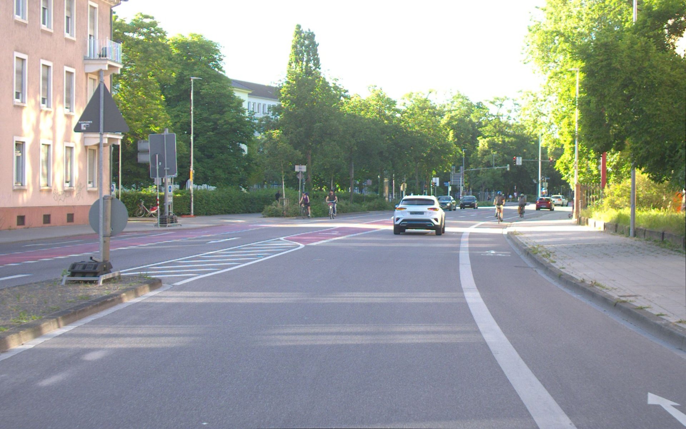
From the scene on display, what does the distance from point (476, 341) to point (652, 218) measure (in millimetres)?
28867

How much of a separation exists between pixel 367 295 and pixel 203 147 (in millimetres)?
58758

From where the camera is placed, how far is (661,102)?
28.1 meters

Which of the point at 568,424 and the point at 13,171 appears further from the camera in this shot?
the point at 13,171

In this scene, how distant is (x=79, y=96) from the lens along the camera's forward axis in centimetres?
5535

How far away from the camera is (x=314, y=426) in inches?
317

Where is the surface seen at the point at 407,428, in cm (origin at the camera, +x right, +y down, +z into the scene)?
(44, 142, 802)

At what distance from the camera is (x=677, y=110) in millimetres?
27931

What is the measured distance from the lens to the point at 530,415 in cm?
869

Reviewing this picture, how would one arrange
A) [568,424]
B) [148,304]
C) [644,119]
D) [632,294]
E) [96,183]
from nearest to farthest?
[568,424] → [148,304] → [632,294] → [644,119] → [96,183]

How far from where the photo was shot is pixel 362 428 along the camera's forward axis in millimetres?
7982

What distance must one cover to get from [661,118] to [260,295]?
45.2 ft

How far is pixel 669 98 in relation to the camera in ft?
92.2

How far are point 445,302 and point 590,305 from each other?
7.50 feet

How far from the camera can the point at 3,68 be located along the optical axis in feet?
156

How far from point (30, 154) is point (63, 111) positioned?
3.62 meters

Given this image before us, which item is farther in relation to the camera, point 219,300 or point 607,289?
point 607,289

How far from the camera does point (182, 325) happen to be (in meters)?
13.6

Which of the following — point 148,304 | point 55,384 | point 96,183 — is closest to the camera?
point 55,384

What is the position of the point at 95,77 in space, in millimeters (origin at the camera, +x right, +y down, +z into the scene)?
(-11475, -6197, 57408)

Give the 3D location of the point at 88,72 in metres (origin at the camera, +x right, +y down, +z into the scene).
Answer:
(-11.64, -6.29, 56.49)

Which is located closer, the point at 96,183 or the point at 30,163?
the point at 30,163

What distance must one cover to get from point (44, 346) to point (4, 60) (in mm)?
38392
